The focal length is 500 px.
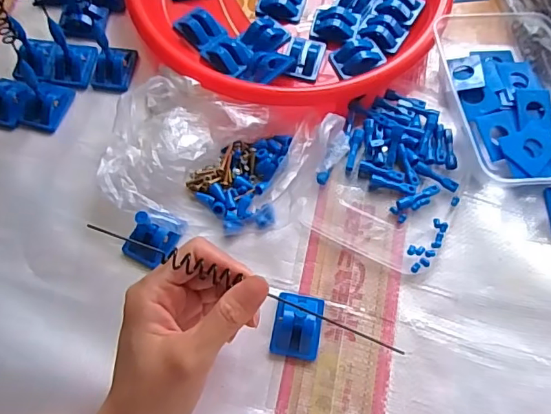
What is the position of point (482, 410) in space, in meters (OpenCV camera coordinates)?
(0.142, 0.140, 0.343)

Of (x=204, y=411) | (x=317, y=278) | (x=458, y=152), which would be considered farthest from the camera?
(x=458, y=152)

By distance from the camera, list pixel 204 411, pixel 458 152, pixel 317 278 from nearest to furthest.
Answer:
pixel 204 411
pixel 317 278
pixel 458 152

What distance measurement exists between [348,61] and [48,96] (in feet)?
0.87

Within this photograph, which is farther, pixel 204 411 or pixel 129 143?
pixel 129 143

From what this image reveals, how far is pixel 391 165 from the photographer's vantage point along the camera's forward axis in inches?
16.25

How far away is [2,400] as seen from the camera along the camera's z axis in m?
0.34

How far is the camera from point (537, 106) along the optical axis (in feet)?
1.43

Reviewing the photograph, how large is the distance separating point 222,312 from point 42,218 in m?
0.20

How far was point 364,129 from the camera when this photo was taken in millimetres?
425

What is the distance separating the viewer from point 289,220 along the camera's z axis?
398 mm

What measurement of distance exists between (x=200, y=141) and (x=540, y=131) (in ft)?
0.94

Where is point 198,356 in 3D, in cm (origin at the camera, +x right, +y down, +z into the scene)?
(-4.1, 7.8, 26.2)

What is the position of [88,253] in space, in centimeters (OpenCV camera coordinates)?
(-14.2, 3.5, 37.9)

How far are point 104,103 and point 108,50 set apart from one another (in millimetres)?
47

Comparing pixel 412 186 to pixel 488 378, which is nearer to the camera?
pixel 488 378

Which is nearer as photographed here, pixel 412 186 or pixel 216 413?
pixel 216 413

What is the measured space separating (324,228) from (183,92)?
0.535 ft

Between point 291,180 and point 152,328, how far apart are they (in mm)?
179

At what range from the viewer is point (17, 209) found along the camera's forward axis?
1.308 feet

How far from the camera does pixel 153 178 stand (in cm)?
38.2

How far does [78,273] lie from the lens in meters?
0.38

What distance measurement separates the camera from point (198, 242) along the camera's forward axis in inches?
11.63
